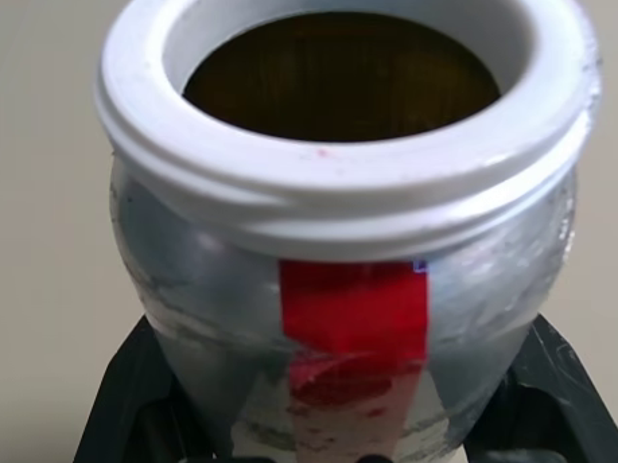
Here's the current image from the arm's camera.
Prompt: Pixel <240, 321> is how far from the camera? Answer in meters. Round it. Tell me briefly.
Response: Maybe 0.06m.

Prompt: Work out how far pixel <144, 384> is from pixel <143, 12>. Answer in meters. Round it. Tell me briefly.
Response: 0.05m

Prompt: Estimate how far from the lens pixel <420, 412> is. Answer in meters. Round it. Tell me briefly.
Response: About 0.07m.

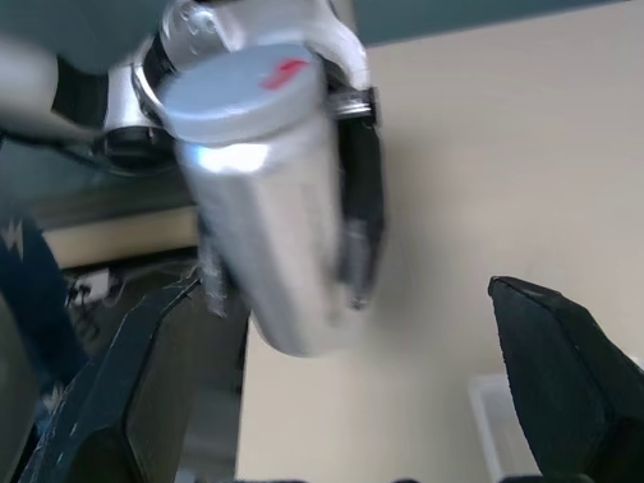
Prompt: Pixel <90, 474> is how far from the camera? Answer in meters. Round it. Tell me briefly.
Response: Maybe 0.07m.

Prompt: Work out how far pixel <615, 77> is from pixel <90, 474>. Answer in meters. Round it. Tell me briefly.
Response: 0.69m

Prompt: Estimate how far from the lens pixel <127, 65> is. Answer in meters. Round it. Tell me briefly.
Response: About 0.37m.

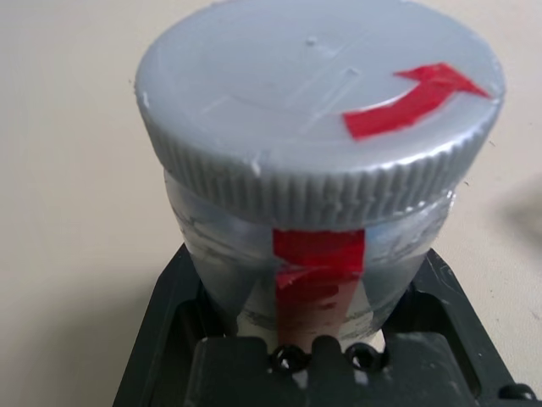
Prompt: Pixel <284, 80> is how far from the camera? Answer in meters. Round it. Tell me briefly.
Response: Maybe 0.05m.

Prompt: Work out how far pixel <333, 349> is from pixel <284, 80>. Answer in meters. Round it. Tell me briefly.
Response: 0.05m

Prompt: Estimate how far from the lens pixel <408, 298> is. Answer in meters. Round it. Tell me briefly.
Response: About 0.08m.

